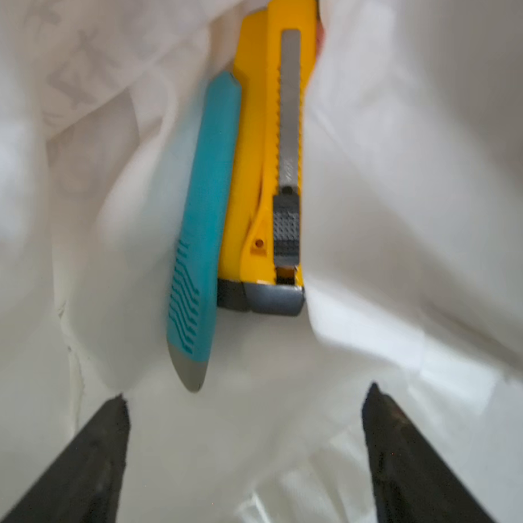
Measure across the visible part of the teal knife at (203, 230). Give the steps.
Real size ≈ 2.2 cm
Opposite edges: (180, 228), (223, 233)
Size in the image = √((223 − 180)² + (233 − 228)²) = 43 px
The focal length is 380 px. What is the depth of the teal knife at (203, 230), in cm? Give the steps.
Depth = focal length × real size ÷ size in the image = 380 × 2.2 ÷ 43 = 19.4 cm
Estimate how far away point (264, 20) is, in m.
0.19
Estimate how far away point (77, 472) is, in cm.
7.2
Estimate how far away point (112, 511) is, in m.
0.09
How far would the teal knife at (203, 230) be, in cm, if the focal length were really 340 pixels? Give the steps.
Depth = focal length × real size ÷ size in the image = 340 × 2.2 ÷ 43 = 17.4 cm
